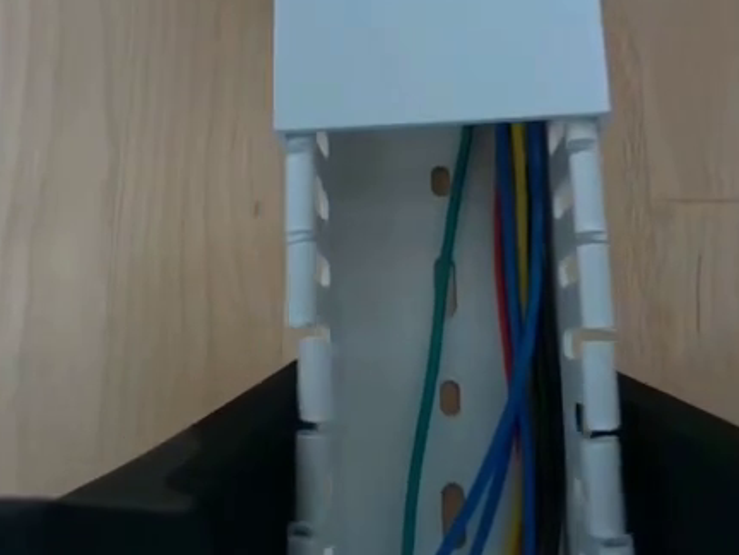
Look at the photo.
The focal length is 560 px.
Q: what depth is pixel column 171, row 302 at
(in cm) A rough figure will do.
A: Approximately 13 cm
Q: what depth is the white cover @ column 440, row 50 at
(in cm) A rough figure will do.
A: Approximately 9 cm
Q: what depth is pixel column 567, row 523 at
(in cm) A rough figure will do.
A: Approximately 10 cm
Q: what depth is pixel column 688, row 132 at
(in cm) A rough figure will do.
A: Approximately 12 cm
